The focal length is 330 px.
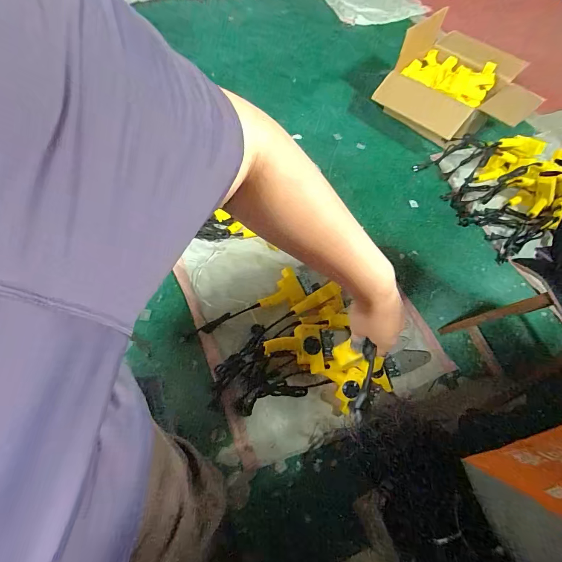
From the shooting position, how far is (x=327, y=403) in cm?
98.9

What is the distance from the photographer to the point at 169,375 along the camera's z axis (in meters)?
1.047

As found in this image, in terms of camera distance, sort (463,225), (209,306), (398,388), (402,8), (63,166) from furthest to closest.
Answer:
1. (402,8)
2. (463,225)
3. (209,306)
4. (398,388)
5. (63,166)

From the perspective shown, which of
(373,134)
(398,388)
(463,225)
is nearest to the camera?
(398,388)

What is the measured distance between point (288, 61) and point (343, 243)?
7.470 feet

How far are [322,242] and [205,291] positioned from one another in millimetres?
902

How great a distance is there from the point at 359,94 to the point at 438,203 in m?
0.858

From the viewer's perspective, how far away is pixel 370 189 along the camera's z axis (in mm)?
1473

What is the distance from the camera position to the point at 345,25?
2.056m

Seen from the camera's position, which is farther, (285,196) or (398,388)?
(398,388)

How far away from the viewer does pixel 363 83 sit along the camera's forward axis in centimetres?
184.2

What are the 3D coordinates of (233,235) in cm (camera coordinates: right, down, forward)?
(-17.9, -17.4, 125.3)

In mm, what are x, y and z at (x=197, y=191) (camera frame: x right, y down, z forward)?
(-52, -56, 208)

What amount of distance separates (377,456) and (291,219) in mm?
665

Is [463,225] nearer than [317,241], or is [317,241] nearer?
[317,241]

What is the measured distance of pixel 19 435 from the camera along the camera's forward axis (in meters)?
0.126

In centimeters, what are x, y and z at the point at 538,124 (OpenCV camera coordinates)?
(137.7, -83.7, 176.7)

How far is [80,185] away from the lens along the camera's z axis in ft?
0.434

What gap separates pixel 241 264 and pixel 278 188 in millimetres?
926

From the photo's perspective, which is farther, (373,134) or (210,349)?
(373,134)

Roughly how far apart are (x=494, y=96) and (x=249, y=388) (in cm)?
159.2

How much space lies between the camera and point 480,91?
143.3 centimetres

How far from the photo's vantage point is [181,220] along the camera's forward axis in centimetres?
19.6
